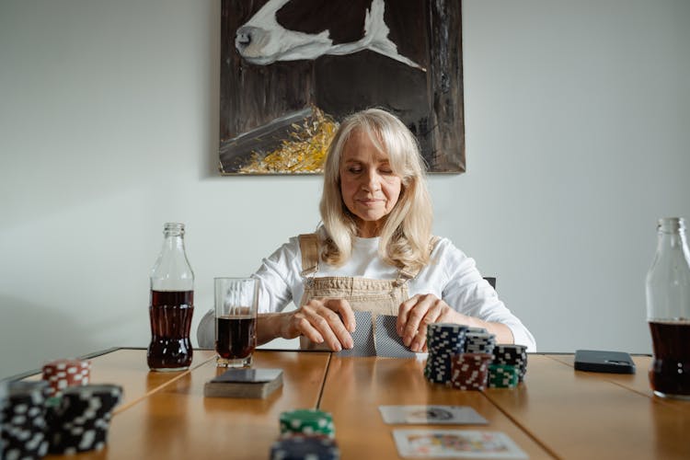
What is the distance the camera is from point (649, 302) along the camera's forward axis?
0.89 m

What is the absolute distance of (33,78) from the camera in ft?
9.64

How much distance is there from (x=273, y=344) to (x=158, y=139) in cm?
123

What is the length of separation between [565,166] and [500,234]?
466mm

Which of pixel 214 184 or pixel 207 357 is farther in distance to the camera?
pixel 214 184

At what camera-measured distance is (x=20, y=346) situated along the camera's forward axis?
2.84 meters

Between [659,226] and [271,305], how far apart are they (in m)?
1.24

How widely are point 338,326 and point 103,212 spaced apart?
6.85ft

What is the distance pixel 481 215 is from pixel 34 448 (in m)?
2.41

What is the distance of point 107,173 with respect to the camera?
114 inches

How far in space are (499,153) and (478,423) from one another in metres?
2.23

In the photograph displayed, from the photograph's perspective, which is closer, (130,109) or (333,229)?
(333,229)

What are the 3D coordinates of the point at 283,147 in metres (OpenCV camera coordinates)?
(-0.31, -0.42, 2.76)

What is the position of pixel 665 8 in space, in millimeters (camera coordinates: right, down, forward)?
(1598, -1103, 2717)

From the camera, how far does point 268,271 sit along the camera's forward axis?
186cm

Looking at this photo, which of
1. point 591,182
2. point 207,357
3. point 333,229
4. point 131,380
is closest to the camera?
point 131,380

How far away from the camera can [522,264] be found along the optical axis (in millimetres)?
2703

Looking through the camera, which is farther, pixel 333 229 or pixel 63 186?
pixel 63 186

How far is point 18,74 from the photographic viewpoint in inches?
116

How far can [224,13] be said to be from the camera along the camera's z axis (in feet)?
9.23

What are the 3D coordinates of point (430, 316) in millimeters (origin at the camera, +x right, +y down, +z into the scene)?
(194, 198, 1244)

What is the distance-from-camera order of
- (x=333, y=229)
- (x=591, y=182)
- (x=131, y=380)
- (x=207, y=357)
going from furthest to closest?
(x=591, y=182) → (x=333, y=229) → (x=207, y=357) → (x=131, y=380)

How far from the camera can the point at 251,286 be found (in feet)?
3.66
